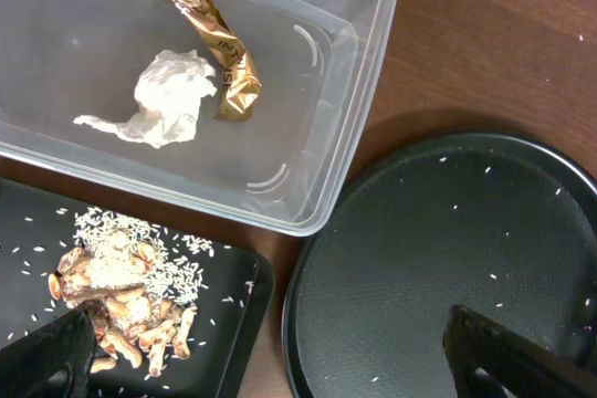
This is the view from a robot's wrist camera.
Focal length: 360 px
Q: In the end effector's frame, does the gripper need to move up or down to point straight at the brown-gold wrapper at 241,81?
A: up
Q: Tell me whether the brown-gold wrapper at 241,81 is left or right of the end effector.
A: left
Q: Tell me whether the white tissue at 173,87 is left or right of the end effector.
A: left
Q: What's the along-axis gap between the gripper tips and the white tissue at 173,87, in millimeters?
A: 199
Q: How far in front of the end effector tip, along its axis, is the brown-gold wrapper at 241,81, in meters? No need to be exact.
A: 0.23
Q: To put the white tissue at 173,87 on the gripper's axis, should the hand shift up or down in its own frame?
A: up
